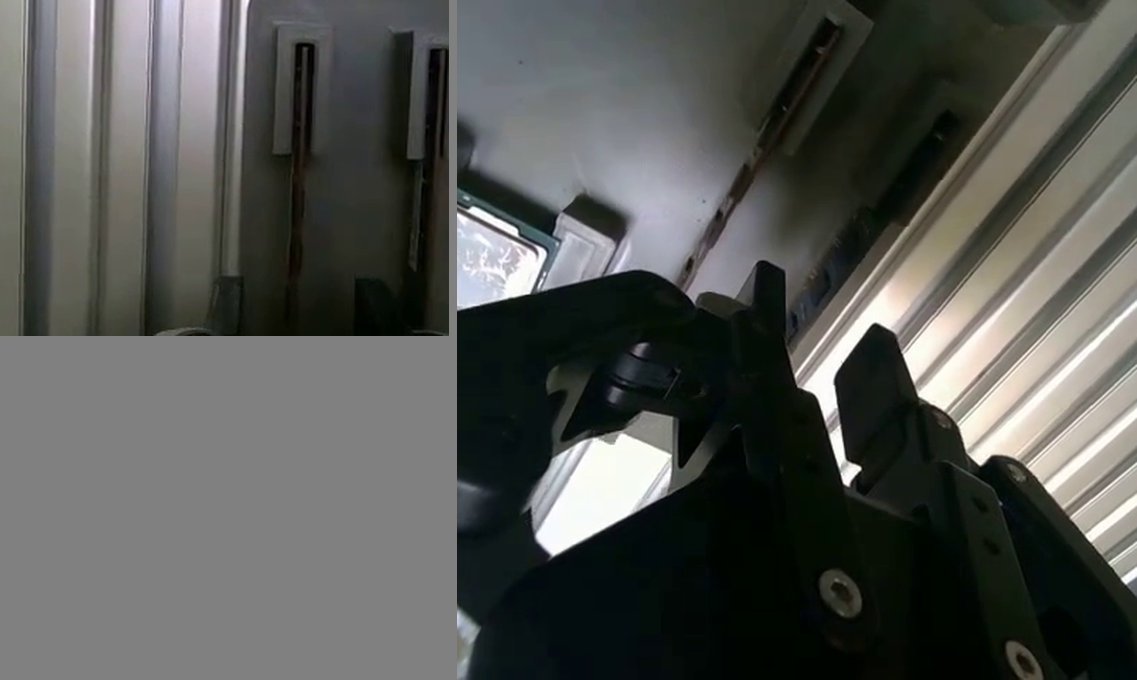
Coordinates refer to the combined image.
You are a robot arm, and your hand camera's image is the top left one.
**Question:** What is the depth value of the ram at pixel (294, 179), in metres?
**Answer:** The camera is 0.185 metres from the ram at pixel (294, 179).

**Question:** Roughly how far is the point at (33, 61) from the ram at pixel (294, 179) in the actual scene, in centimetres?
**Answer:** Best guess: 9.1 centimetres.

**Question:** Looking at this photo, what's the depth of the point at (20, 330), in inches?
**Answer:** It's 8.3 inches away.

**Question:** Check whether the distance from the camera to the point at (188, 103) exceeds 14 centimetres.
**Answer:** Yes.

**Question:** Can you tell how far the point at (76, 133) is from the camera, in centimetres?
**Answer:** I'd say 19.8 centimetres.

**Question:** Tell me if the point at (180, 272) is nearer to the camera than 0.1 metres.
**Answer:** No.

